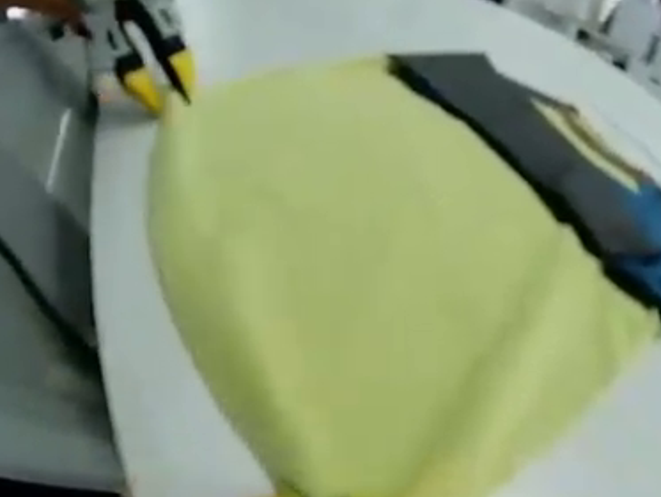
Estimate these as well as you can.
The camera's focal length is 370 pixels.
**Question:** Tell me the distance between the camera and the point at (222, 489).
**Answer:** 106 mm.

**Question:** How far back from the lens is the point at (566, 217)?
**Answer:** 212 mm.

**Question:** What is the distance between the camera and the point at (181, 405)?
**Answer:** 125 mm.

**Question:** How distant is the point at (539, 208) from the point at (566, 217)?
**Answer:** 20 mm.

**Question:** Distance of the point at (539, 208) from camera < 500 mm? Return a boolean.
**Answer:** True

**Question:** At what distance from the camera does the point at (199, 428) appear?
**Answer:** 120 mm.

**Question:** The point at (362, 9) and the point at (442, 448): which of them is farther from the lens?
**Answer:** The point at (362, 9).

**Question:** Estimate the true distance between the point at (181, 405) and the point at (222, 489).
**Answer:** 36 mm.

